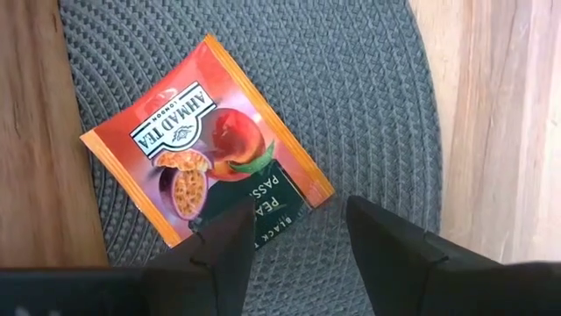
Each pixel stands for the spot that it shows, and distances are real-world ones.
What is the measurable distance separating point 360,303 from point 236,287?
59mm

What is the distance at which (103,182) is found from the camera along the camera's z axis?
116 millimetres

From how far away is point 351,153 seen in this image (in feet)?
0.360

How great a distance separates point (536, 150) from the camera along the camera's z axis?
0.107 metres

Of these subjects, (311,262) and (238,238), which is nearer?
(238,238)

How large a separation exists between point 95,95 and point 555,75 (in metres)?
0.182

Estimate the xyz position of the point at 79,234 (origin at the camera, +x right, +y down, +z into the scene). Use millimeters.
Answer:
(-75, 29, 107)

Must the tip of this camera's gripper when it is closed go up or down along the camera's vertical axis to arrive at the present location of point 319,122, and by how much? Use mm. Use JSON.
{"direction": "up", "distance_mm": 33}

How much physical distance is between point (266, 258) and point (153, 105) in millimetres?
73

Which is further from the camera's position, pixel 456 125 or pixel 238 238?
pixel 456 125

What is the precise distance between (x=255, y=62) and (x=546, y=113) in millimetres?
114

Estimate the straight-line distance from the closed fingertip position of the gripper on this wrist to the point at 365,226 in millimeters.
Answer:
26

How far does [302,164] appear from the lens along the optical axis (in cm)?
10.9

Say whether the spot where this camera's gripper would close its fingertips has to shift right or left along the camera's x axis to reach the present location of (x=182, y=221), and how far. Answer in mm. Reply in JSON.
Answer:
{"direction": "left", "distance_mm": 47}

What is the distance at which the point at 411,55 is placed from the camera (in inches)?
4.31

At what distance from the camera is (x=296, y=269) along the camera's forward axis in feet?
0.359

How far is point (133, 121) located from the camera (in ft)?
0.360

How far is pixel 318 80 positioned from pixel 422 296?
0.079 meters

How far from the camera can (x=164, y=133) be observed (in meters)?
0.109

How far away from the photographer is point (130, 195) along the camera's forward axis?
0.362ft

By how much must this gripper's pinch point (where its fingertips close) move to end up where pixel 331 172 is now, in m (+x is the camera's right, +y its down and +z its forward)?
(0.010, -0.013, 0.001)

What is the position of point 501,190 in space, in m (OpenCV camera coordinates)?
(0.086, 0.012, 0.108)

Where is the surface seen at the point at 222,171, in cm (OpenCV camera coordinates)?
(-2.1, 0.5, 10.8)

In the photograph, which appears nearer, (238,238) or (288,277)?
(238,238)

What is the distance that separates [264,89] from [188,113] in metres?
0.031
